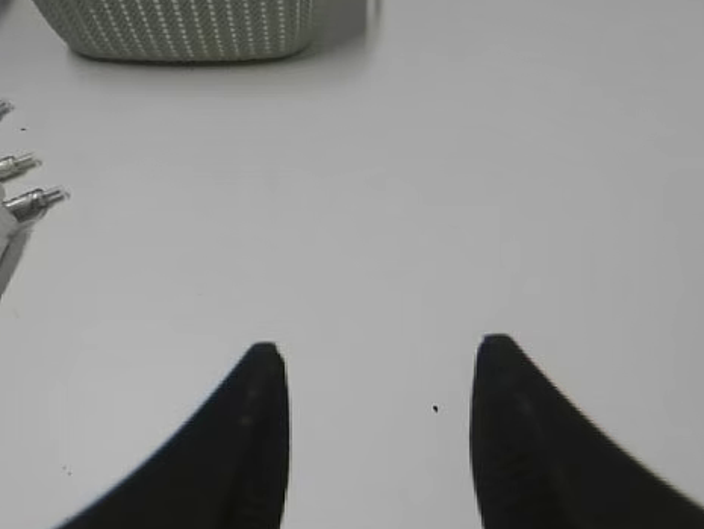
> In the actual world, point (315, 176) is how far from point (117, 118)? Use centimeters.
about 14.1 centimeters
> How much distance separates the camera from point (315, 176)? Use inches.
about 17.7 inches
